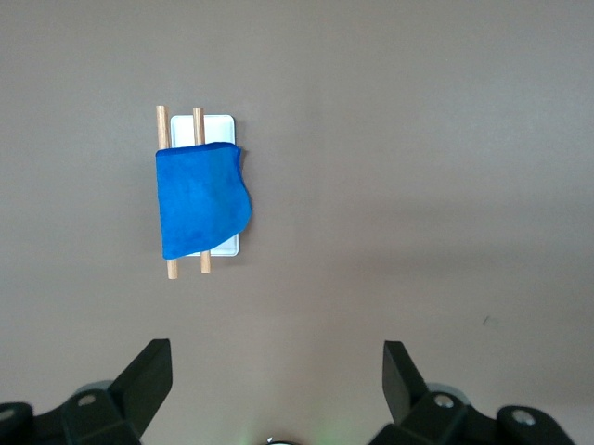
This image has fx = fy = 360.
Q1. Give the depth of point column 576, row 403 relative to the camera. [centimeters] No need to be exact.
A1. ~67 centimeters

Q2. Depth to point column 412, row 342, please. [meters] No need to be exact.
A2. ~0.66 meters

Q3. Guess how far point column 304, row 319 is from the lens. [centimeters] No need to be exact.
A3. ~66 centimeters

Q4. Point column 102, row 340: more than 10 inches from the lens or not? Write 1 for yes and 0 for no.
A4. 1

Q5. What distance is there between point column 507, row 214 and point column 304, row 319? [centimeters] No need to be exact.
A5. ~40 centimeters

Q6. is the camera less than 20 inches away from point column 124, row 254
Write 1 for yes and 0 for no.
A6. 0

